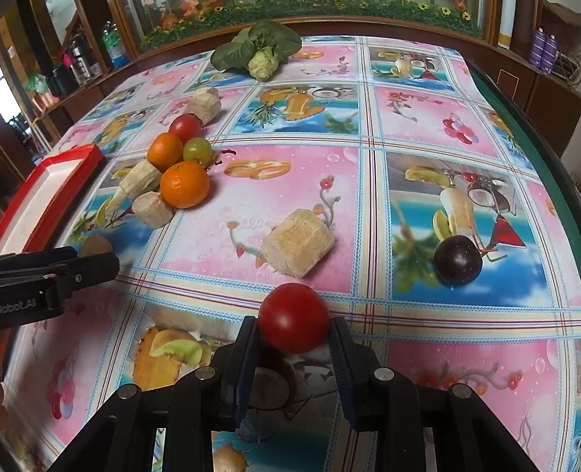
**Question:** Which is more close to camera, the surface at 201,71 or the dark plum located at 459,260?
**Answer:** That would be the dark plum located at 459,260.

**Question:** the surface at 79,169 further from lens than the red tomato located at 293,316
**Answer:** yes

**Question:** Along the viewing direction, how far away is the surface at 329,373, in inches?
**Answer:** I'd say 4.3 in.

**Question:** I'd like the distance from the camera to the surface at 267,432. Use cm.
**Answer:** About 9.6 cm.

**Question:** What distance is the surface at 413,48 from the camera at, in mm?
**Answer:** I'd say 328 mm.

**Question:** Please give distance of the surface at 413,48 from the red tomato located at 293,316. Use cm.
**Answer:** Straight line: 46.6 cm.

